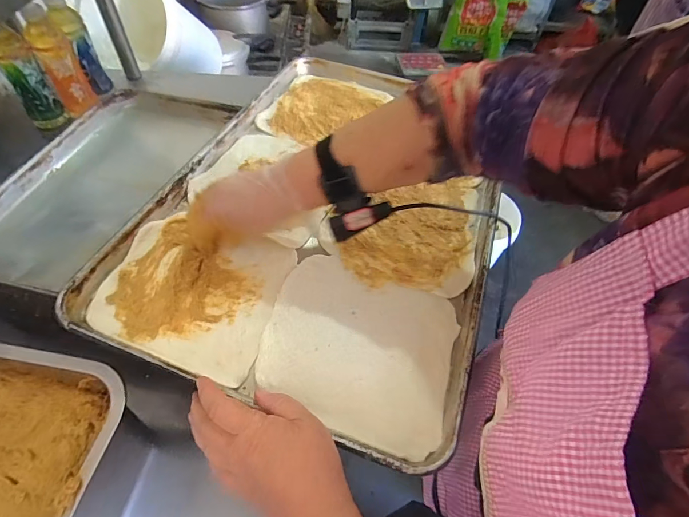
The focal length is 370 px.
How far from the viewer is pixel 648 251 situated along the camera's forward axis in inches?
7.83

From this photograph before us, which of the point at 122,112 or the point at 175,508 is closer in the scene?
the point at 175,508

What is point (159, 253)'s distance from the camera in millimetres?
433

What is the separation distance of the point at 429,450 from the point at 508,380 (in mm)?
101

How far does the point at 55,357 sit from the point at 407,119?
0.413 meters

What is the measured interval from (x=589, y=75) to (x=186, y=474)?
1.840 feet

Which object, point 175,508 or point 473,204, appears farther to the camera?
point 473,204

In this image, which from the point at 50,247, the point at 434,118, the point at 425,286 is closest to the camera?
the point at 434,118

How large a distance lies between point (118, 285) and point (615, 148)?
1.494 feet

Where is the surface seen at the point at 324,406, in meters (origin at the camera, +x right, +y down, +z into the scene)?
(-0.018, 0.135, 0.339)

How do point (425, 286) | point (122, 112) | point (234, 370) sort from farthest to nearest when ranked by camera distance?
1. point (122, 112)
2. point (425, 286)
3. point (234, 370)

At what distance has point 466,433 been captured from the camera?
353mm

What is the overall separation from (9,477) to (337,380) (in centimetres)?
31.7

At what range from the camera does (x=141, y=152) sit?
0.616 metres

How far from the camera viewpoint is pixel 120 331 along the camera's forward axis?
1.231 feet

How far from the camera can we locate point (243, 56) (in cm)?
159.1

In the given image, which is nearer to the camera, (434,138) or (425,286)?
(434,138)

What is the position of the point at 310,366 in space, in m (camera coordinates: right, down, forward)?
(-0.033, 0.105, 0.360)

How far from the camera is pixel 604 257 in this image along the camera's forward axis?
0.747 ft

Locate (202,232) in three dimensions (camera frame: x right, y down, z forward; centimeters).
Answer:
(-15.0, -2.7, 39.4)

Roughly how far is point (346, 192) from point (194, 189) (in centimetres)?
24.5

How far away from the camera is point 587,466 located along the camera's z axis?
0.589ft

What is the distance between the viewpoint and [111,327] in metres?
0.379
